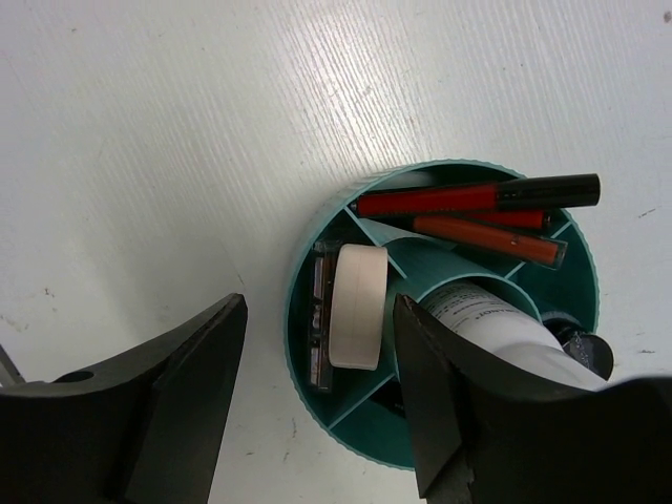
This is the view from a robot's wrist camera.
Is point (234, 454) nearer the camera than point (30, 75) is?
no
How far is point (312, 221) away from point (234, 454) (meters)? Just the number.
0.174
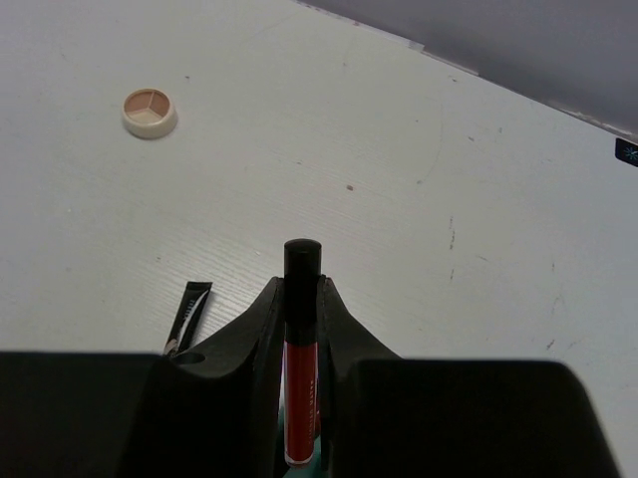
Is point (70, 183) nearer the camera than point (341, 354) is?
no
How far is point (341, 354) away from point (156, 18) (meters)? Just the number.
0.485
